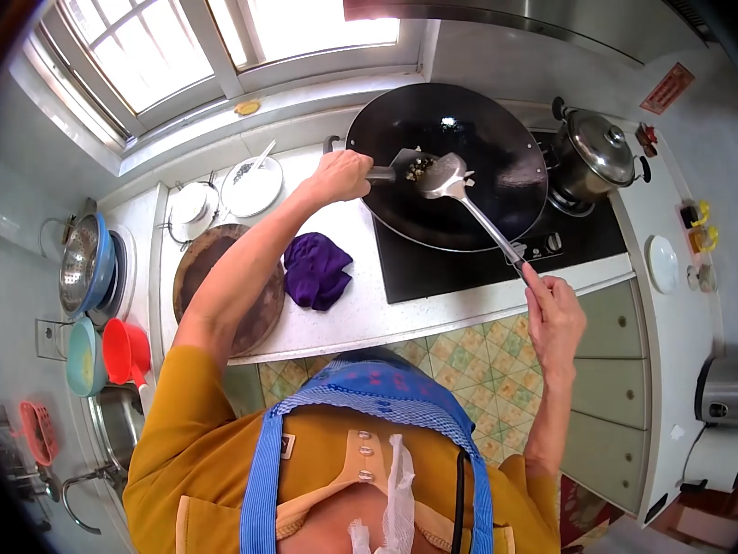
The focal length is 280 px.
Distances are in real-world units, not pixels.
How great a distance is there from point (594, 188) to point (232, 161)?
1037mm

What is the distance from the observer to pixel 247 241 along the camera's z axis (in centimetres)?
29.1

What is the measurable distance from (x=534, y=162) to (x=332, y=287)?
53.7 cm

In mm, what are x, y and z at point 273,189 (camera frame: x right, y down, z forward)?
(-239, -214, 652)

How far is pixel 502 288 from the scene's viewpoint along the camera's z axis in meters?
0.624

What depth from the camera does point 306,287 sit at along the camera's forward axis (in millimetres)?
613

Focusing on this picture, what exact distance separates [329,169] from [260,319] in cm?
40.4

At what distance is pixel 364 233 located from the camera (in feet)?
2.219

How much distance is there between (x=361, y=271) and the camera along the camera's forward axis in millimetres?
646

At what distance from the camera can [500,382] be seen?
4.160 ft

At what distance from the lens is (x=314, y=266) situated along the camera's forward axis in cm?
62.6

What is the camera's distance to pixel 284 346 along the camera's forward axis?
2.038 feet

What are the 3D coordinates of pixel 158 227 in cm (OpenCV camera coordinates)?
(-65.0, -14.8, 68.2)

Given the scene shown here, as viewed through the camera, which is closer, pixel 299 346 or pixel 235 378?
pixel 299 346

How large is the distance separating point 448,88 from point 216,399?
2.446 feet

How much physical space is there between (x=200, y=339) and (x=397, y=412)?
0.218 metres

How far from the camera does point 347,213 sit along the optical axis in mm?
733

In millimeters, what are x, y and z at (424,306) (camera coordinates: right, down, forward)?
(124, 66, 624)

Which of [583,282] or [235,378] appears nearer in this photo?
[583,282]

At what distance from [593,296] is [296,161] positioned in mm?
981
